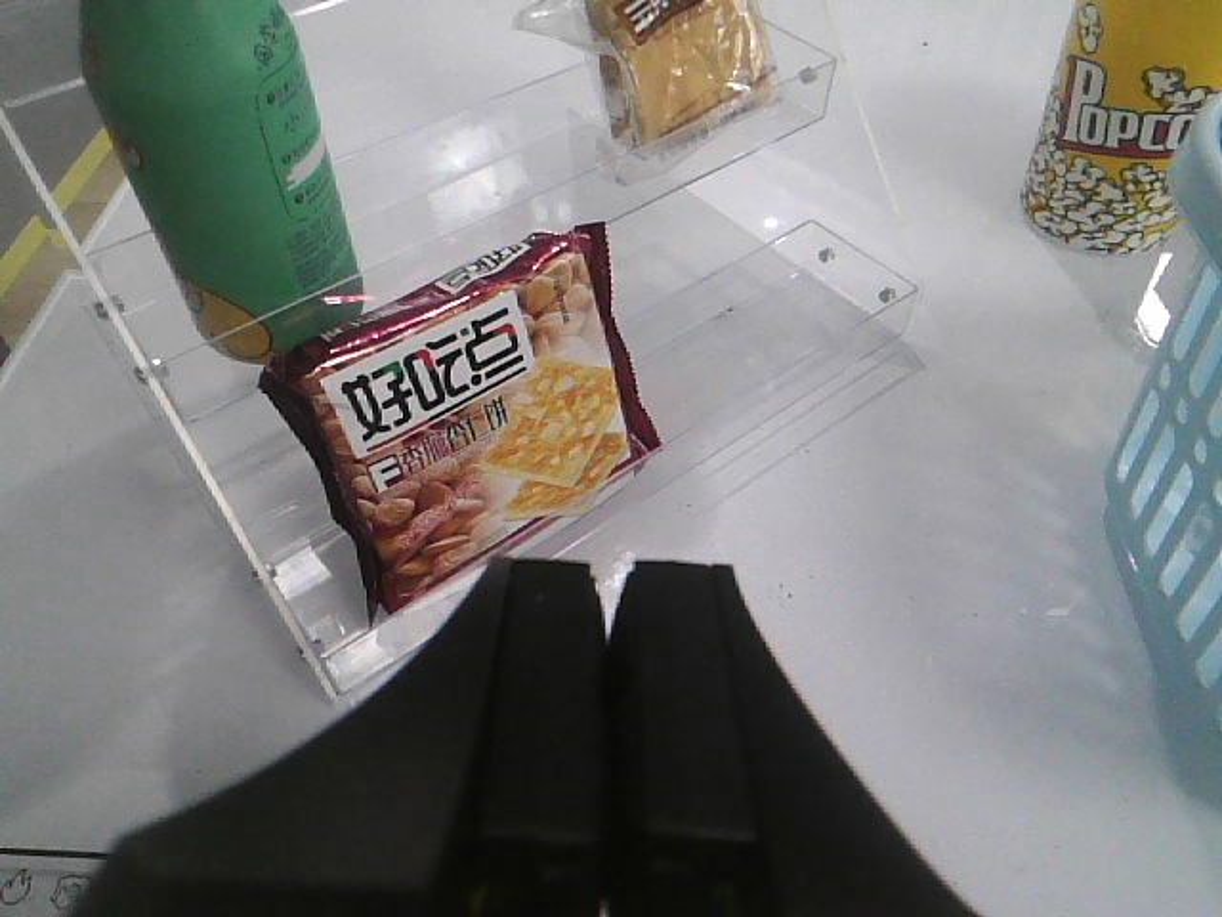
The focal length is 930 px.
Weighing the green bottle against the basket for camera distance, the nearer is the green bottle.
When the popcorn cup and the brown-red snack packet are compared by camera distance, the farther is the popcorn cup.
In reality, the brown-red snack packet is 0.136 meters wide.
